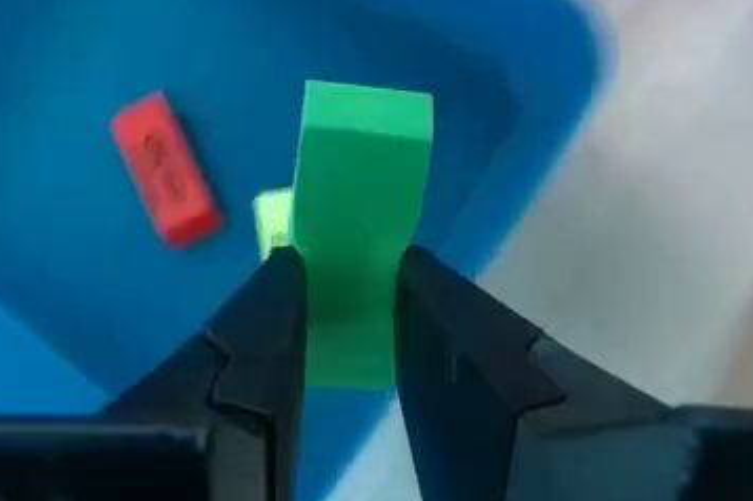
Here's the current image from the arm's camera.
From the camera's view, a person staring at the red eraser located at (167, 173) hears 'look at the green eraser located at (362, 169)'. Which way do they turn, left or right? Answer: right
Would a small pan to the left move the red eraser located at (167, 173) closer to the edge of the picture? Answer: no
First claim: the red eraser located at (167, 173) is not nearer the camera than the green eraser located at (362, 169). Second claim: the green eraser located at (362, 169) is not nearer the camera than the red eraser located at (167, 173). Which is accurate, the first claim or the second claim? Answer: the first claim
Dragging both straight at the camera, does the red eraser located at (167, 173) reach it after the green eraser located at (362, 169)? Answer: yes
